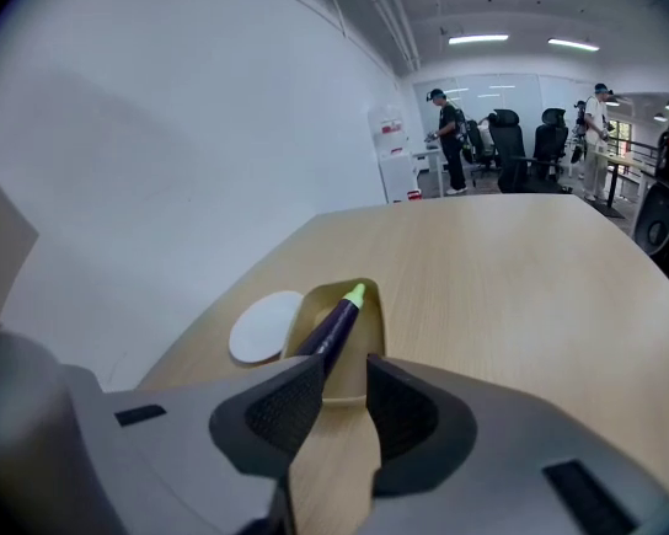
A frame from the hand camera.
What's the as-the-crow-flies distance from the dish at pixel [373, 315] to the eggplant at pixel [330, 325]? Answer: approximately 0.074 m
Give me the range from the camera to the eggplant at pixel [330, 325]. Answer: approximately 0.213 m
depth of the point at [513, 178] Answer: approximately 1.069 m
How far is the dish at pixel [373, 315] from where the picture was taken? Answer: approximately 0.256 m
I need the depth offset of the point at [265, 158] relative to the point at [246, 358], please. Answer: approximately 0.318 m
is the point at [247, 176] more distant from the lens than the point at [209, 300]
True or false? Answer: true
